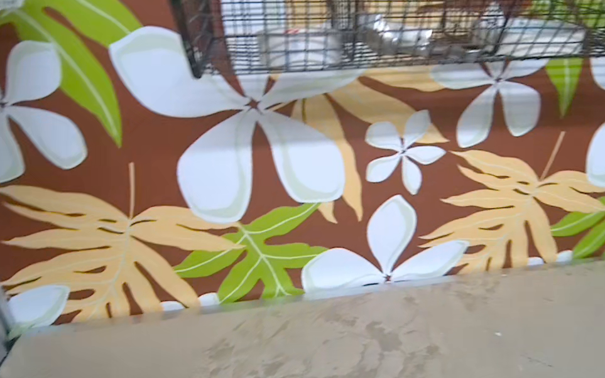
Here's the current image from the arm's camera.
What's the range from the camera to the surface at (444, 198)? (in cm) 52.1 cm
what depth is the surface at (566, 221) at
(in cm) 55.0 cm
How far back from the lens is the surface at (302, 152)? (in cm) 48.3 cm
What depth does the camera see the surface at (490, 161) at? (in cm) 50.7 cm
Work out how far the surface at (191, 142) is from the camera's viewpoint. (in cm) 46.9 cm
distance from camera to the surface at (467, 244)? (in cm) 55.0 cm
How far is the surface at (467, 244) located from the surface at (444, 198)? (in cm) 8.0 cm
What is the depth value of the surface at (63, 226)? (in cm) 49.3 cm
